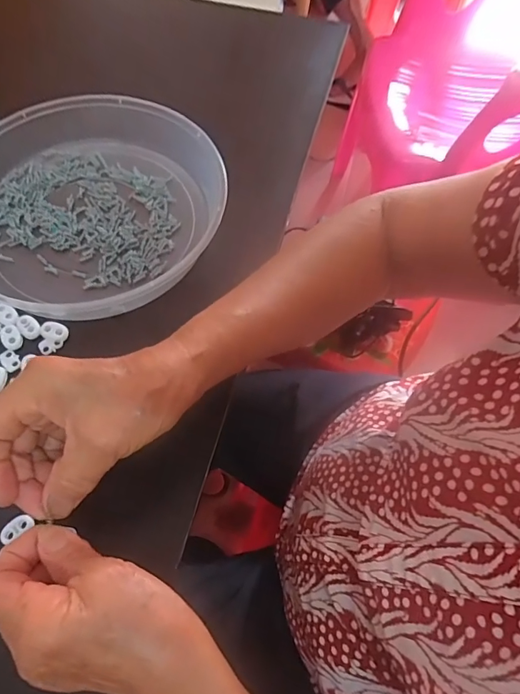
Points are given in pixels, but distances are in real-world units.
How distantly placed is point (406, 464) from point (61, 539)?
203mm

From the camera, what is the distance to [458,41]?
3.947 ft

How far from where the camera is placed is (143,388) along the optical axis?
0.720 feet

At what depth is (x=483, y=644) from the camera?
0.658 feet

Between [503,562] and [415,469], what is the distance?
0.07 m

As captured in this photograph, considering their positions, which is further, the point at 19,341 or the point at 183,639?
the point at 19,341

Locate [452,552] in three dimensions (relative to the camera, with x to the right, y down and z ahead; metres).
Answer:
(0.093, 0.106, 0.226)

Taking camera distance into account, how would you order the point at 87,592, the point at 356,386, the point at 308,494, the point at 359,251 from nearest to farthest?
the point at 87,592 < the point at 359,251 < the point at 308,494 < the point at 356,386

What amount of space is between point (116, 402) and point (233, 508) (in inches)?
27.00

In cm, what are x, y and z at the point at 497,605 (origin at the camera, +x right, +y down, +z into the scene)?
(10.2, 11.7, 19.9)

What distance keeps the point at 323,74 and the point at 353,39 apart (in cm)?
134.8

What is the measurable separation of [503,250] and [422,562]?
16.6cm

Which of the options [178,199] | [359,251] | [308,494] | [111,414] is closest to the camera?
[111,414]

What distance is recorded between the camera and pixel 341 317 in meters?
0.33

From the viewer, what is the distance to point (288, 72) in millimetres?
533

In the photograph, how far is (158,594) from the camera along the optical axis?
7.69 inches

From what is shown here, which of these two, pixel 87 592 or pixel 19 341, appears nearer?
pixel 87 592

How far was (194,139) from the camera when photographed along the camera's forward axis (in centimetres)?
43.3

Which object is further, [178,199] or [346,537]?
[178,199]

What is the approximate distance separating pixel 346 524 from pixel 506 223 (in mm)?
211

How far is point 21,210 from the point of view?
0.41m

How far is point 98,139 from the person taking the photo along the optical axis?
0.46 metres

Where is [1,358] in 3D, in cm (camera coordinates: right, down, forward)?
(-20.3, 1.3, 32.7)
